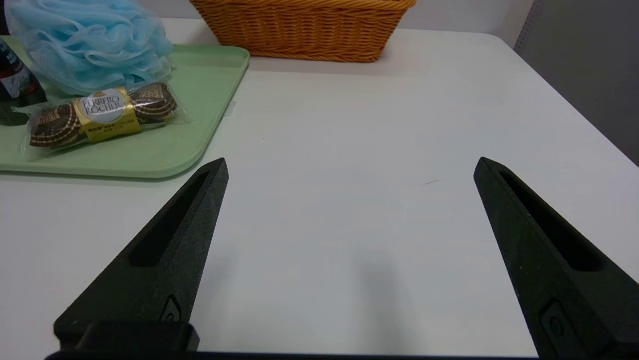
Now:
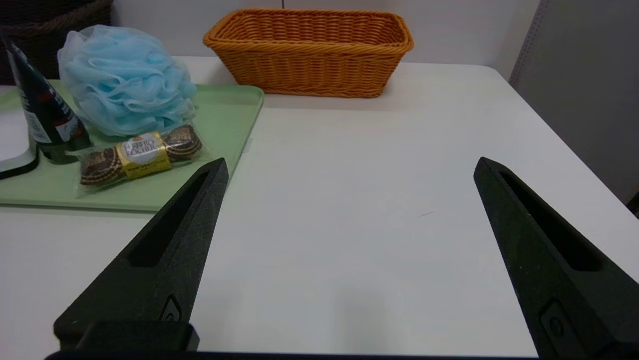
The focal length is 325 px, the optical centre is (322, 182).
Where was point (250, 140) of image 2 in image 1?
[233, 103]
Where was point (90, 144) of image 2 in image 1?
[44, 101]
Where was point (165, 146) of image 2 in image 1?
[133, 104]
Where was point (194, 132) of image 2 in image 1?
[168, 91]
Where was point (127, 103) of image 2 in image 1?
[87, 54]
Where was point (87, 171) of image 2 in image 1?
[38, 130]
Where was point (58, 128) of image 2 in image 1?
[3, 80]
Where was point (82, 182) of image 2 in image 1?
[31, 142]
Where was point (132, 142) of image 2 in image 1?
[92, 98]
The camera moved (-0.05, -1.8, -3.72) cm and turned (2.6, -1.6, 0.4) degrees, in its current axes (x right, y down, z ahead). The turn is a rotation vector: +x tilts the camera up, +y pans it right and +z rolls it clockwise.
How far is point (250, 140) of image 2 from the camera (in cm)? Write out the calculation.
In image 1: (233, 103)
Lens distortion: small
Without the rotation = (233, 103) rotated by (-2.6, 1.6, -0.4) degrees = (243, 120)
Disparity in y = 120 - 140 = -20 px
Pixels from centre = 120 - 182 = -62 px
Depth = (focal length · move down - pixels from centre · move ahead) / disparity = (325 · (-1.8) - (-62) · (-3.72)) / (-20) = (-585 - 230.64) / (-20) = -815.64 / (-20) = 40.8 cm
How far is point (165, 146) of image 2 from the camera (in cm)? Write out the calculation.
In image 1: (133, 104)
Lens distortion: small
Without the rotation = (133, 104) rotated by (-2.6, 1.6, -0.4) degrees = (146, 122)
Disparity in y = 122 - 146 = -24 px
Pixels from centre = 122 - 182 = -60 px
Depth = (focal length · move down - pixels from centre · move ahead) / disparity = (325 · (-1.8) - (-60) · (-3.72)) / (-24) = (-585 - 223.2) / (-24) = -808.2 / (-24) = 33.7 cm
